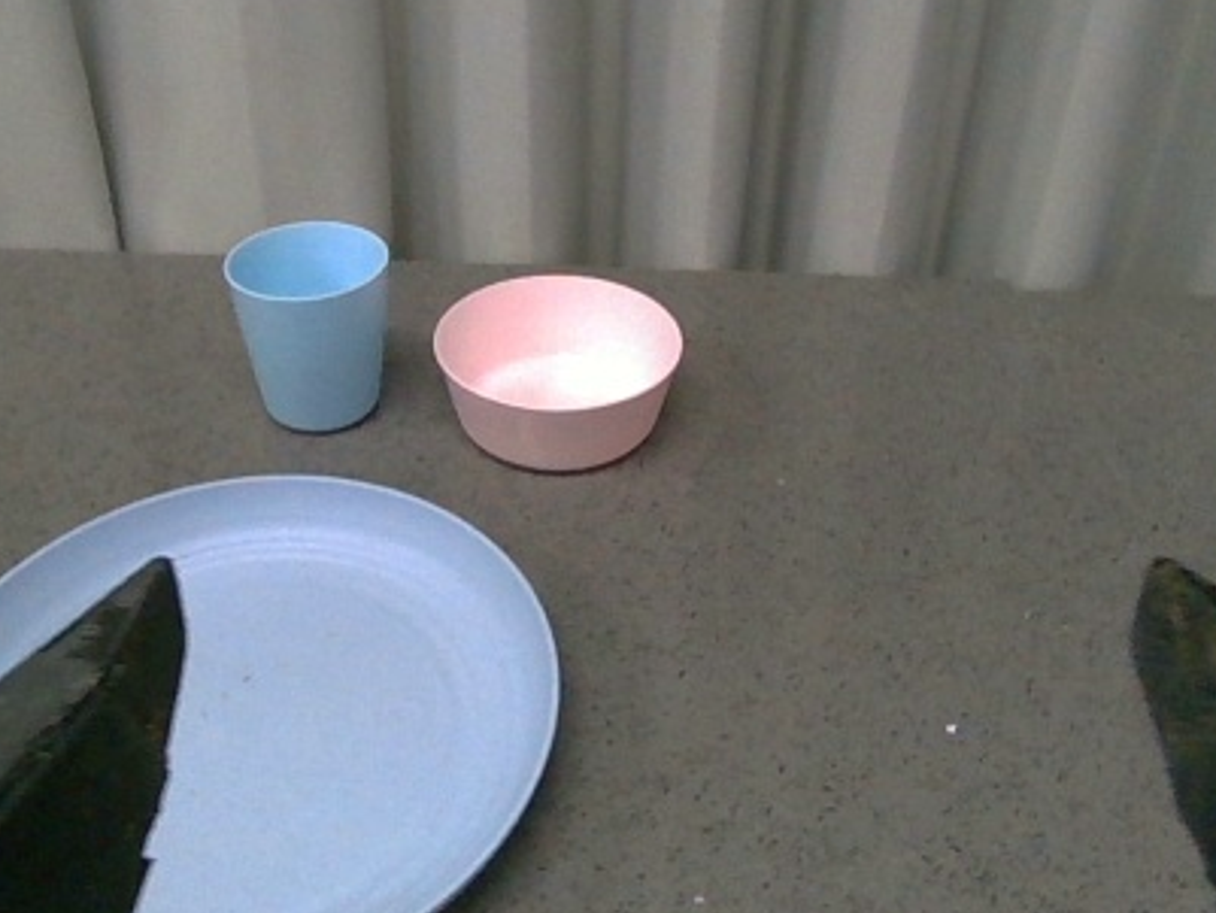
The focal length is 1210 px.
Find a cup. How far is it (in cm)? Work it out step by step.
Position in the image: (301, 362)
Edge pixels: (306, 222), (306, 429)
Apparent span = 429 − 222 = 207 px
Actual span ≈ 10.4 cm
Distance from the camera = focal length × actual span ÷ apparent span = 1210 × 10.4 ÷ 207 = 60.8 cm
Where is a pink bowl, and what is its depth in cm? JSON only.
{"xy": [556, 362], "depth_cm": 63.6}
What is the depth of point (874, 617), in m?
0.479
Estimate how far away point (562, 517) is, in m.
0.535
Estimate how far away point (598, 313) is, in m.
0.638
